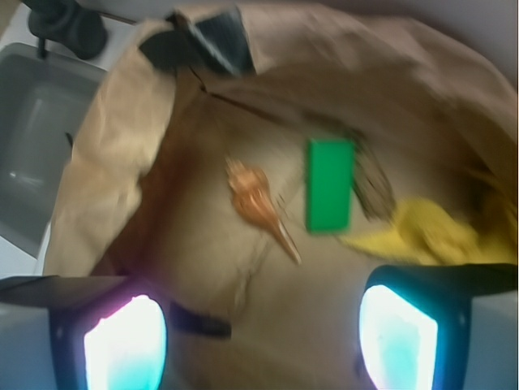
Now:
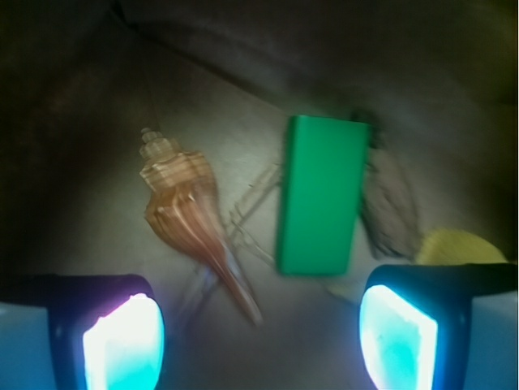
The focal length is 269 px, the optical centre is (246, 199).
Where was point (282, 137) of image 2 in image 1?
[304, 151]
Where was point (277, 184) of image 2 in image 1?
[304, 181]
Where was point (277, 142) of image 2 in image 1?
[301, 154]
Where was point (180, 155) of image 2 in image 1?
[250, 172]
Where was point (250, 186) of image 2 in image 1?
[287, 182]
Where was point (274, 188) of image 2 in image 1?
[302, 183]
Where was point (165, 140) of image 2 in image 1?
[239, 163]
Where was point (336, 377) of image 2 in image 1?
[349, 292]
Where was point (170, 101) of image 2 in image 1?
[233, 136]
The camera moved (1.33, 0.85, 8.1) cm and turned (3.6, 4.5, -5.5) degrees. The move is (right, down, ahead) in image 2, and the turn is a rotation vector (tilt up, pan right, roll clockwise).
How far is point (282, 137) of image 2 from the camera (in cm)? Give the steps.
Same point in image 1: (304, 151)
Lens distortion: small
Without the rotation = (304, 151) rotated by (-3.6, -4.5, 5.5) degrees = (285, 173)
Shift in y = 173 - 137 = 36 px
Pixels from centre = 173 - 199 = -26 px
Depth = (focal length * move down - pixels from centre * move ahead) / shift = (269 * 0.85 - (-26) * 8.1) / 36 = (228.65 - (-210.6)) / 36 = 439.25 / 36 = 12.2 cm
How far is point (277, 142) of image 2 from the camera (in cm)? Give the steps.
Same point in image 1: (301, 154)
Lens distortion: small
Without the rotation = (301, 154) rotated by (-3.6, -4.5, 5.5) degrees = (282, 176)
Shift in y = 176 - 142 = 34 px
Pixels from centre = 176 - 199 = -23 px
Depth = (focal length * move down - pixels from centre * move ahead) / shift = (269 * 0.85 - (-23) * 8.1) / 34 = (228.65 - (-186.3)) / 34 = 414.95 / 34 = 12.2 cm
